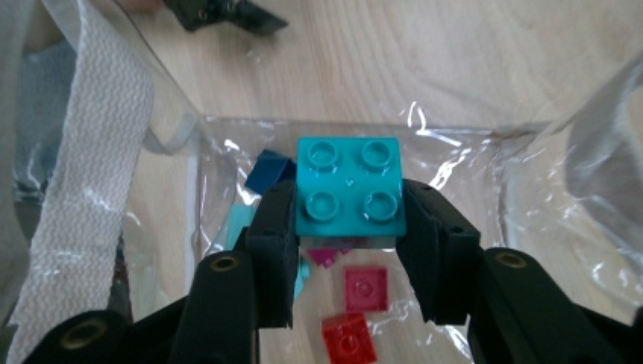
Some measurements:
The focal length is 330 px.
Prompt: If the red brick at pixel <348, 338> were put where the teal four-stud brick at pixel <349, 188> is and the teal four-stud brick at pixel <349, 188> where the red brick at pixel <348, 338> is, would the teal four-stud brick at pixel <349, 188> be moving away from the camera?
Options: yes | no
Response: yes

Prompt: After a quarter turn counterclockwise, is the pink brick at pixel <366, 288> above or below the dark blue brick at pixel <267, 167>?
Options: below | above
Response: above

